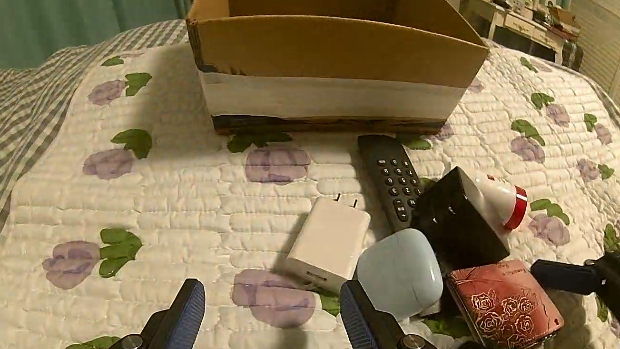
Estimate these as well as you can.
Suppose someone at the camera is told the black remote is leftward of the red cap located at (x=516, y=208). Were they told the truth?

yes

If this photo were printed mirror-reversed across a two-page spread, which page would the red cap located at (x=516, y=208) be on, right or left?

left

